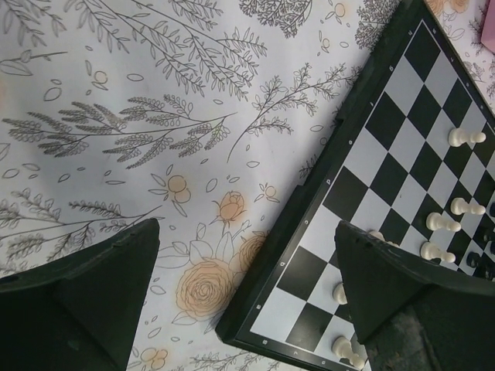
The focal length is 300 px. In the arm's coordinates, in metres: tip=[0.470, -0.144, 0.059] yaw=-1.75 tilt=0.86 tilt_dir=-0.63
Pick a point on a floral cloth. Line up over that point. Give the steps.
Floral cloth: at (181, 112)
Where the gripper would land: (212, 211)
Gap right in the picture: about -0.020 m
Gap up in the picture: about 0.058 m
Picture right, in the arm's axes = (cos(yaw), sin(yaw)) = (cos(-1.75), sin(-1.75)) = (-0.178, -0.984)
Picture up, in the arm's axes = (-sin(yaw), cos(yaw)) = (0.984, -0.178)
Move = gap right * picture right + gap up * picture up = -0.020 * (-0.178, -0.984) + 0.058 * (0.984, -0.178) = (0.061, 0.009) m
New position = tip + move = (0.470, -0.144) + (0.061, 0.009) = (0.531, -0.135) m
Length of the move = sqrt(0.061^2 + 0.009^2) = 0.062 m
Already lined up (within 0.02 m)? 0.062 >= 0.02, so no
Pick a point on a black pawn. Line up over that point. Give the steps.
Black pawn: at (473, 259)
Where the gripper would land: (212, 211)
Gap right in the picture: about 0.276 m
Gap up in the picture: about -0.068 m
Picture right, in the arm's axes = (cos(yaw), sin(yaw)) = (cos(-1.75), sin(-1.75)) = (-0.178, -0.984)
Picture up, in the arm's axes = (-sin(yaw), cos(yaw)) = (0.984, -0.178)
Move = gap right * picture right + gap up * picture up = 0.276 * (-0.178, -0.984) + (-0.068) * (0.984, -0.178) = (-0.116, -0.259) m
New position = tip + move = (0.470, -0.144) + (-0.116, -0.259) = (0.354, -0.403) m
Length of the move = sqrt((-0.116)^2 + (-0.259)^2) = 0.284 m
Already lined up (within 0.02 m)? 0.284 >= 0.02, so no
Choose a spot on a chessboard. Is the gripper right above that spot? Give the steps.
Chessboard: at (387, 170)
Where the gripper would land: (212, 211)
Gap right in the picture: about 0.135 m
Gap up in the picture: about 0.024 m
Picture right, in the arm's axes = (cos(yaw), sin(yaw)) = (cos(-1.75), sin(-1.75)) = (-0.178, -0.984)
Picture up, in the arm's axes = (-sin(yaw), cos(yaw)) = (0.984, -0.178)
Move = gap right * picture right + gap up * picture up = 0.135 * (-0.178, -0.984) + 0.024 * (0.984, -0.178) = (0.000, -0.137) m
New position = tip + move = (0.470, -0.144) + (0.000, -0.137) = (0.470, -0.281) m
Length of the move = sqrt(0.000^2 + (-0.137)^2) = 0.137 m
Lined up (within 0.02 m)? 0.137 >= 0.02, so no
